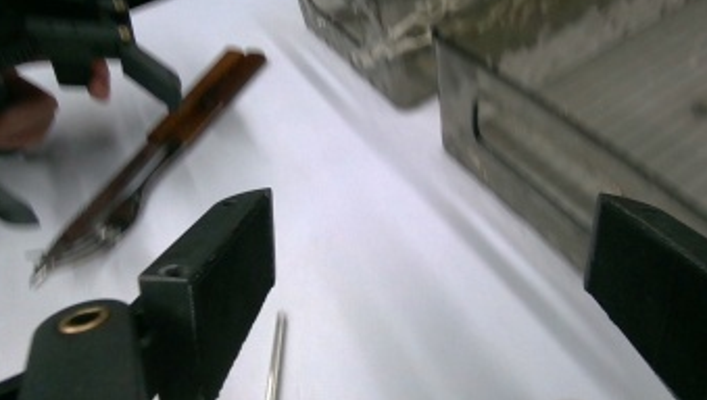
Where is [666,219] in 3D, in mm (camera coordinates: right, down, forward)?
(58, 4, 80)

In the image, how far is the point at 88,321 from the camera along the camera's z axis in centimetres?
6.5

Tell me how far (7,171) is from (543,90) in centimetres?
36.4

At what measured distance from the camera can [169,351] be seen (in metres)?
0.068

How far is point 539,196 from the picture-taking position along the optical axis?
0.628 ft

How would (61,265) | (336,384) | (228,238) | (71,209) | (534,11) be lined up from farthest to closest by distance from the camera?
1. (71,209)
2. (61,265)
3. (534,11)
4. (336,384)
5. (228,238)

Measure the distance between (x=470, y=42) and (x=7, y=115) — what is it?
0.264 meters

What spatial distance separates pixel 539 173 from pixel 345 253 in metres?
0.100

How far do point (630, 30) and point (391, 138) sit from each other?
18.1cm

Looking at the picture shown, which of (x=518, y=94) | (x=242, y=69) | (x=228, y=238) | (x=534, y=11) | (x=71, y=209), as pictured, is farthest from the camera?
(x=242, y=69)

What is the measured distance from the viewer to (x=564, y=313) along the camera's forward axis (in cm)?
18.7

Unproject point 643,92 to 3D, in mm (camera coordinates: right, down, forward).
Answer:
(172, -64, 254)

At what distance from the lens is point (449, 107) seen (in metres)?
0.223

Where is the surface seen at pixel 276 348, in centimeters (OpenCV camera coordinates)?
(-3.4, 6.6, 20.5)

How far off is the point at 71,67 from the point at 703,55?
1.233 ft

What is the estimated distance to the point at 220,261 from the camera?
7.5 centimetres

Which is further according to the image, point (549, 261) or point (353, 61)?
point (353, 61)

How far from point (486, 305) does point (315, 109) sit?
0.173 meters

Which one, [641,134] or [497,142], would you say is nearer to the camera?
[497,142]

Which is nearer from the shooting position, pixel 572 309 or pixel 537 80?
pixel 572 309

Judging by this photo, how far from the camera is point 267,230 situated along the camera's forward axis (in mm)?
96

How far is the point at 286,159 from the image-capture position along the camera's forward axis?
11.02 inches

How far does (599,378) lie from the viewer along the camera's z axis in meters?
0.170
